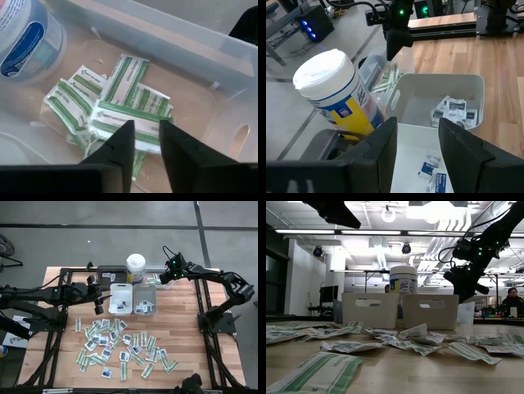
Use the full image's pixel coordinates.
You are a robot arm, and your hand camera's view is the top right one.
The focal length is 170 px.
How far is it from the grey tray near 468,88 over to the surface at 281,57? My estimate is 374.7 cm.
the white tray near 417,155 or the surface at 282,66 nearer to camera The nearer one is the white tray near 417,155.
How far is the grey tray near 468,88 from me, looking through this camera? About 39.0 cm.
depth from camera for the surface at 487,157 Estimated at 5.9 cm.
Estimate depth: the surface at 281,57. Close to 330.7 cm.
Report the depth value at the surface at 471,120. Maybe 37.5 cm.
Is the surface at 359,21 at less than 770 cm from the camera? yes
